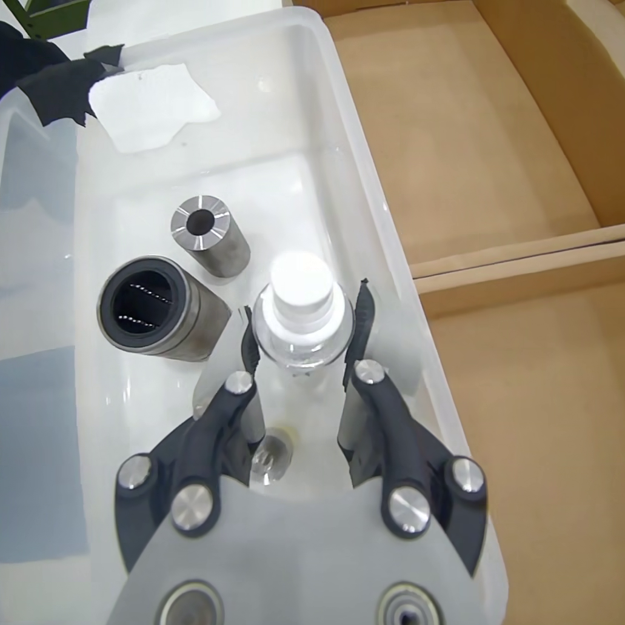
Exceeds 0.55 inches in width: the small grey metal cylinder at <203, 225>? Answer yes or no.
yes
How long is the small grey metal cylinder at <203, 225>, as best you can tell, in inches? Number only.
2.3
